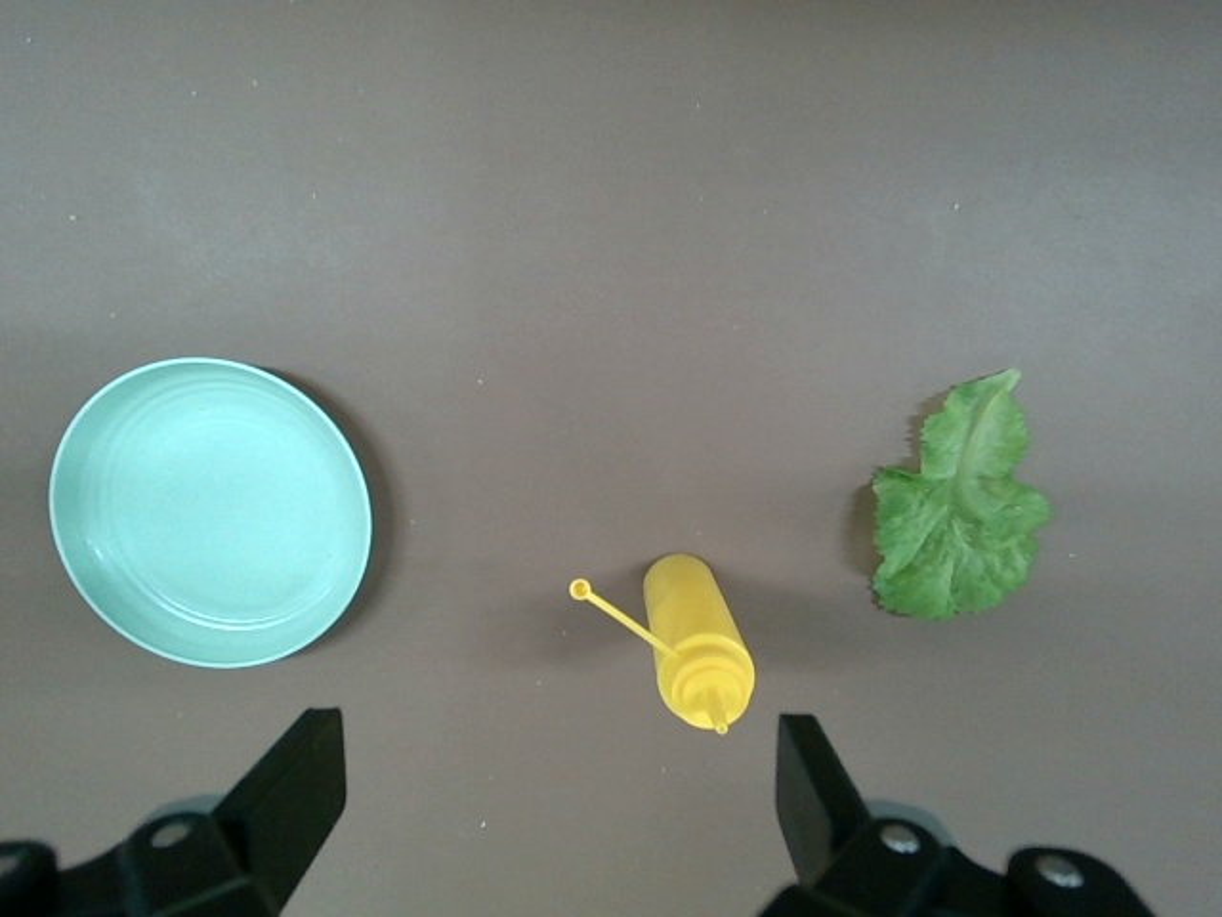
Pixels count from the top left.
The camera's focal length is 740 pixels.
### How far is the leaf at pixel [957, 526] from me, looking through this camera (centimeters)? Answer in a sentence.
The leaf at pixel [957, 526] lies at roughly 47.6 cm from the camera.

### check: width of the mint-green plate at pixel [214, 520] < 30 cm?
Yes

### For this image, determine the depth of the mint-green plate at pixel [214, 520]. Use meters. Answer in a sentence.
The camera sees the mint-green plate at pixel [214, 520] at a depth of 0.477 m.

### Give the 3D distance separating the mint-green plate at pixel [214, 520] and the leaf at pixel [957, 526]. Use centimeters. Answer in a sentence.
The distance of the mint-green plate at pixel [214, 520] from the leaf at pixel [957, 526] is about 48.1 cm.

